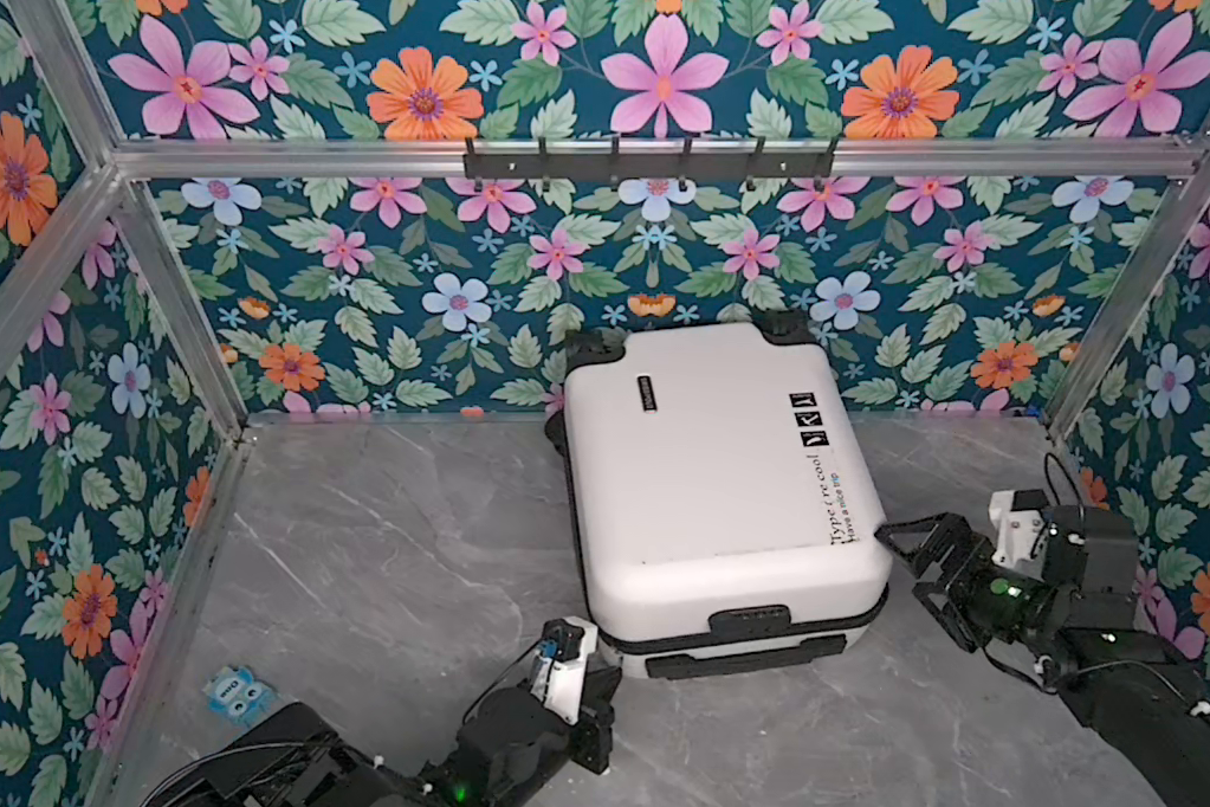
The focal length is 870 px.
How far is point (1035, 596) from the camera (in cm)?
72.1
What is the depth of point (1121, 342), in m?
1.122
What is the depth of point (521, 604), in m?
1.034
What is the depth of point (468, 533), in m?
1.101
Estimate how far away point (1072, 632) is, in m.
0.654
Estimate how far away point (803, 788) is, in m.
0.891
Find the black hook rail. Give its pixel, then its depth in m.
(688, 161), 0.924 m
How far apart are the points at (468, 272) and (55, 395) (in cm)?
47.2
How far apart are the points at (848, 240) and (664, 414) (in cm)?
34.1
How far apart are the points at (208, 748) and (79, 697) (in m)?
0.151
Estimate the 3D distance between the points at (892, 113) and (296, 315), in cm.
75.8
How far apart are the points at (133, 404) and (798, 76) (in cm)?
83.7
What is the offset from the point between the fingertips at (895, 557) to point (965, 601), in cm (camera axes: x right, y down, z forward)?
2.9, 3.2, -9.6
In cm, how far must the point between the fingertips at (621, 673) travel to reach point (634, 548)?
14.0
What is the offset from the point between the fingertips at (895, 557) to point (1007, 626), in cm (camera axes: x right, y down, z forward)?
5.2, 5.0, -12.7
